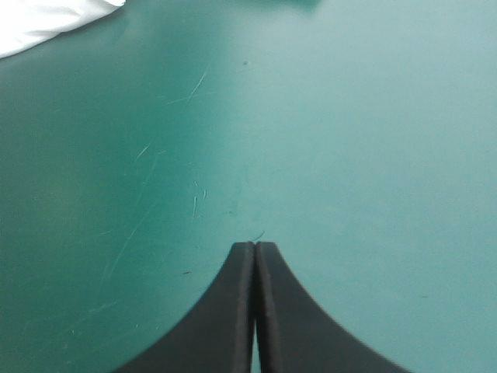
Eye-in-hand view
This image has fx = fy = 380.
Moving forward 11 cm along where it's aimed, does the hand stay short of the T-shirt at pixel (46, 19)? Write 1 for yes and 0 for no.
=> 1
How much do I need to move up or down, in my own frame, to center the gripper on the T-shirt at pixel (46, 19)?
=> up 7.5 cm
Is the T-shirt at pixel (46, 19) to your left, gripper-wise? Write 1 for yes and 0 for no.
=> 1
